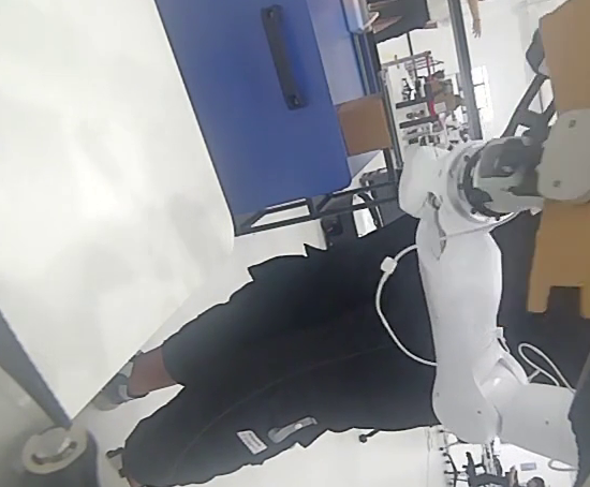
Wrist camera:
Input: Order the surface at (x=298, y=412) and the surface at (x=352, y=34) by distance to the camera: which is closest?
Output: surface at (x=298, y=412)
Input: Judging by depth only, is the surface at (x=58, y=428) nearer to the viewer than the surface at (x=45, y=208)? Answer yes or no.
Output: Yes
Input: Estimate the distance from the camera to the surface at (x=151, y=257). [mm] A rough figure will do. Leave out the unit.
Output: 539
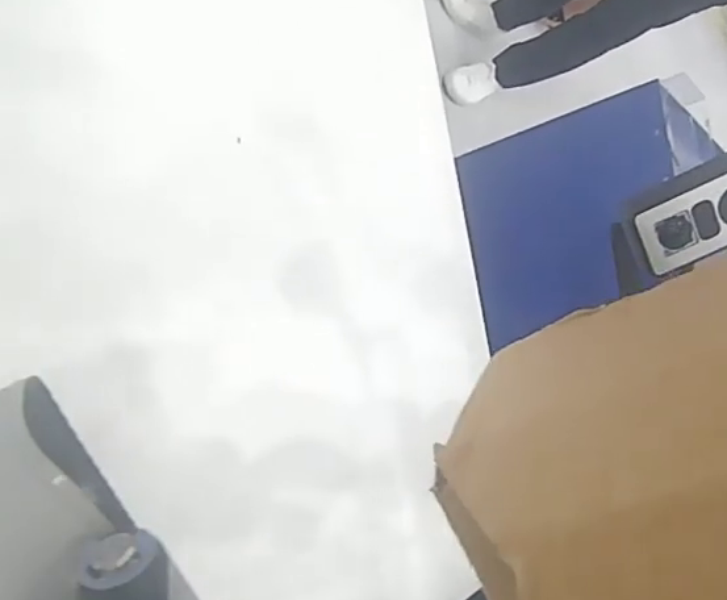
Input: Order the surface at (x=289, y=53) and the surface at (x=586, y=228) by distance to the camera: which is closest?
Output: surface at (x=289, y=53)
Input: Judging by depth only, is the surface at (x=619, y=7) nearer to the viewer than the surface at (x=213, y=71)? Answer yes or no.
Output: No
Input: Estimate the distance from the camera to the surface at (x=250, y=200). [mm] A rough figure will do. Leave out the unit.
Output: 403
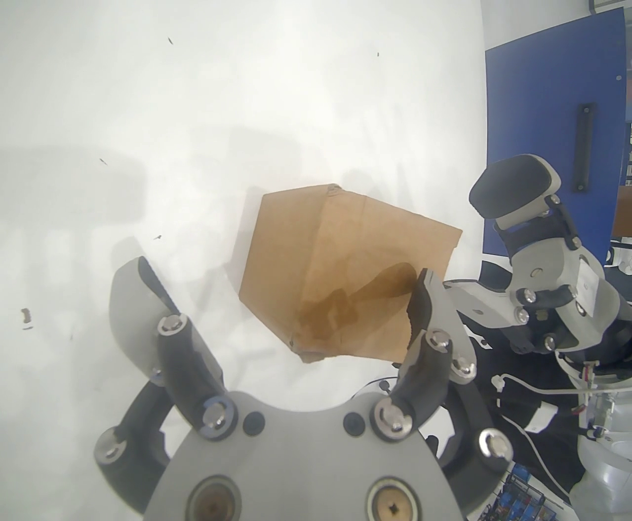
Input: Order the surface at (x=107, y=496) and the surface at (x=530, y=93) by distance to the camera: which is closest?
Output: surface at (x=107, y=496)
Input: Judging by depth only, is the surface at (x=257, y=353) nearer to the viewer than the surface at (x=468, y=242)? Answer yes or no.
Output: Yes
Input: Estimate the distance from the camera to the surface at (x=175, y=230). [mm] A rough figure will do. Leave out the unit.
Output: 146
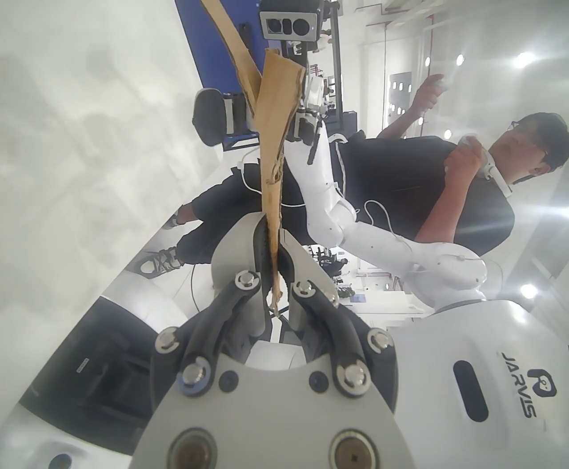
Input: Order the surface at (x=240, y=128) and the surface at (x=197, y=348) by distance to the camera: which is closest?
Output: surface at (x=197, y=348)
Input: Judging by depth only, is the surface at (x=99, y=428) nearer to the viewer than the surface at (x=389, y=403)? Answer yes or no.
Output: No
Input: Estimate the distance from the camera to the surface at (x=291, y=29). [mm] A rough figure will do. Leave out the unit.
Output: 219
